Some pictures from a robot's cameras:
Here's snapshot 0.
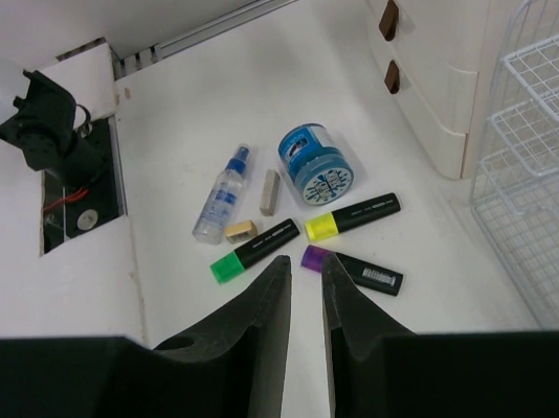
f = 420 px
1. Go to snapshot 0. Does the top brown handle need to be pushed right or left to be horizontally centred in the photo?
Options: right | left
left
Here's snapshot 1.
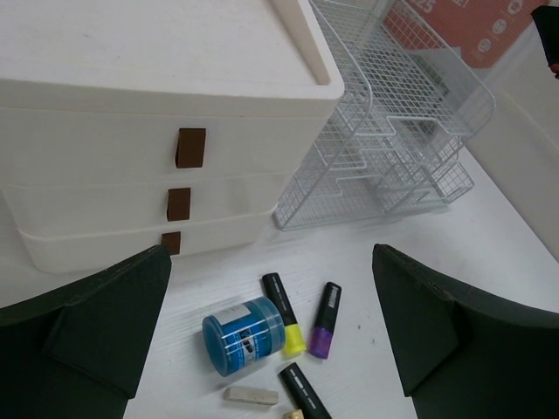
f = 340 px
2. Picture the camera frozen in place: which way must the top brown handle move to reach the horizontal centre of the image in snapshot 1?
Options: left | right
right
